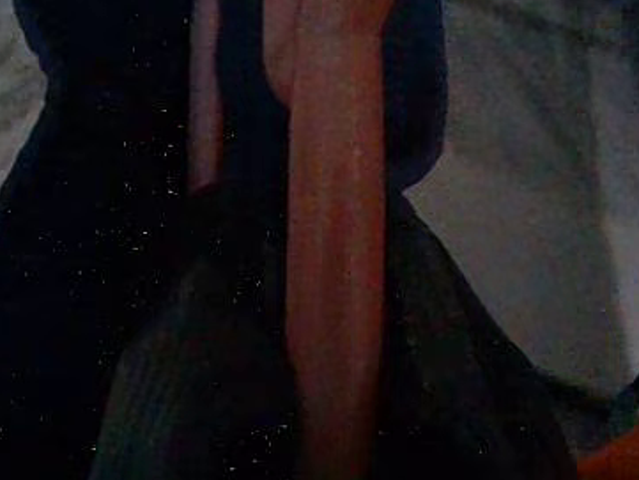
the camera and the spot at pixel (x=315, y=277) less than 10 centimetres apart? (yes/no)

yes

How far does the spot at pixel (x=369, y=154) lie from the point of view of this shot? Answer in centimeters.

6.4 centimetres

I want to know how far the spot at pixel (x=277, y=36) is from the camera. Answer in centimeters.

7.2 centimetres

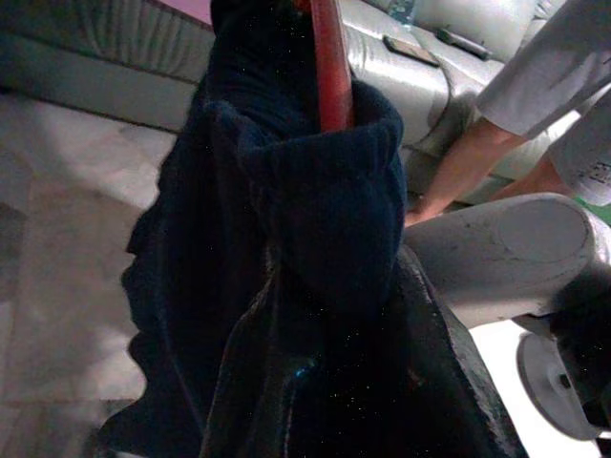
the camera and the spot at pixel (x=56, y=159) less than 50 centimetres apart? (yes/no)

no

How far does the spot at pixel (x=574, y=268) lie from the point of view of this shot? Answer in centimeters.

23.0 centimetres

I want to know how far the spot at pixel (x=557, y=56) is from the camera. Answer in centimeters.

82.3 centimetres

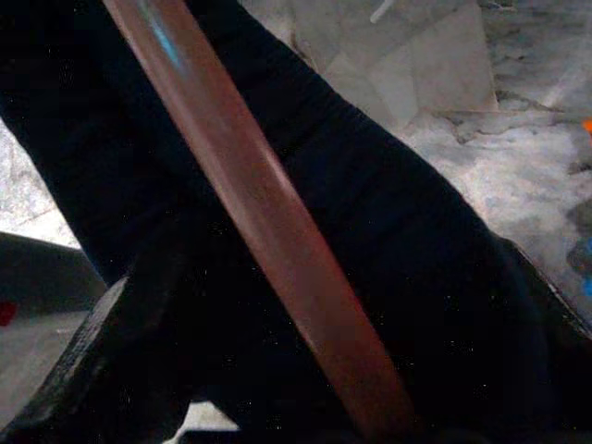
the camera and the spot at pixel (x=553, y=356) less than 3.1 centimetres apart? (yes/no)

no

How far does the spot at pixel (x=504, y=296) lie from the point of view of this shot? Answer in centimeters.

6.6 centimetres

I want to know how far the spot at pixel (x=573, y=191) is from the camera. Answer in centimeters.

86.6 centimetres

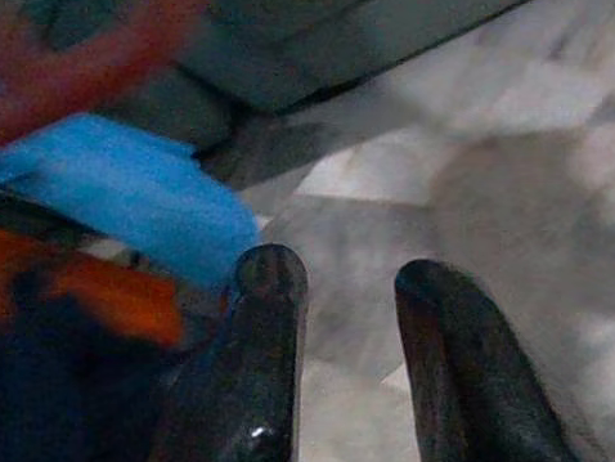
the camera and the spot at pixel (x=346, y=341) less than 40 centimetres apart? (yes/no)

no

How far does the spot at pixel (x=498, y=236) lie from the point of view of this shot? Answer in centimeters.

80.6 centimetres

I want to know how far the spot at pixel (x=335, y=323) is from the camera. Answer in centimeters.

90.5 centimetres

